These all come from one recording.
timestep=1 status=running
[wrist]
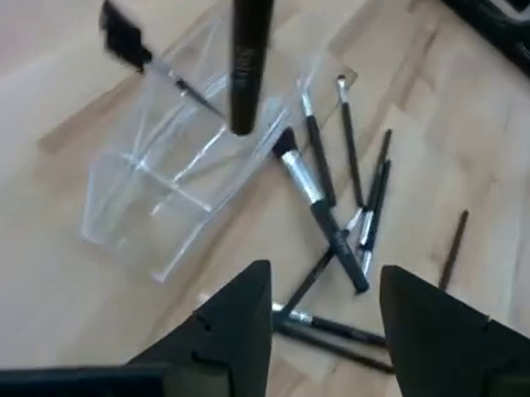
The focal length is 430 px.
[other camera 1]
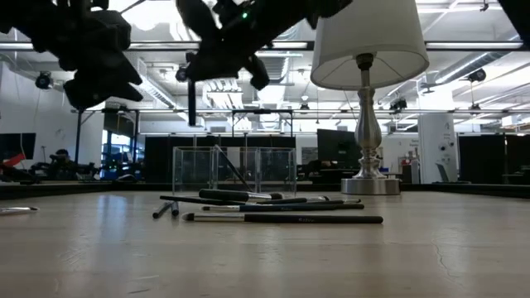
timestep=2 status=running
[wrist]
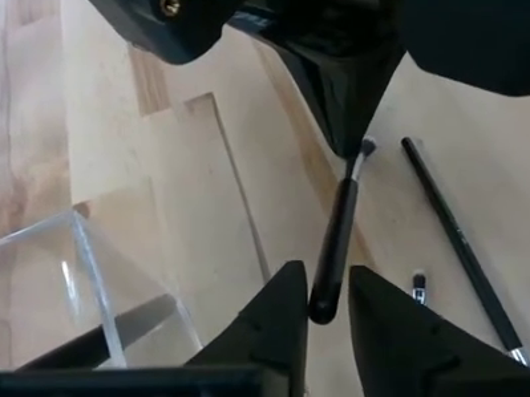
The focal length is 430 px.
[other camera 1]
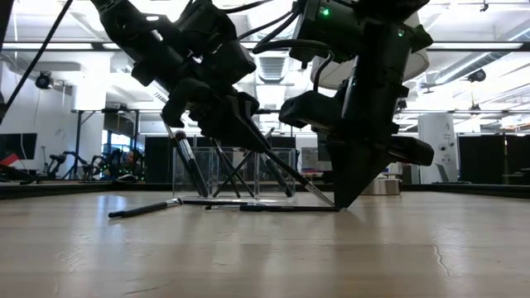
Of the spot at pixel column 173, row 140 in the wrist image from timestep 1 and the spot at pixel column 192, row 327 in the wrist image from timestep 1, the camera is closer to the spot at pixel column 192, row 327 in the wrist image from timestep 1.
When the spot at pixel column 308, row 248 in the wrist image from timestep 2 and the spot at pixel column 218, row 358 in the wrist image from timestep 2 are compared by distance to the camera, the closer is the spot at pixel column 218, row 358 in the wrist image from timestep 2.
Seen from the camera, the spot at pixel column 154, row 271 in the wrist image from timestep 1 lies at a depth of 248 millimeters.
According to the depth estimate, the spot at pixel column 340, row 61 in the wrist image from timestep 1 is 424 millimeters from the camera.
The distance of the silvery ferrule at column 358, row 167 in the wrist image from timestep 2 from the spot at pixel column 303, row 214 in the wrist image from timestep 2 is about 34 millimeters.
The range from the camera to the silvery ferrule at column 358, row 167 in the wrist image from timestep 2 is 203 millimeters.
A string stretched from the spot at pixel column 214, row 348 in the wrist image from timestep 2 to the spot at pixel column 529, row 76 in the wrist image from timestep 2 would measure 92 millimeters.
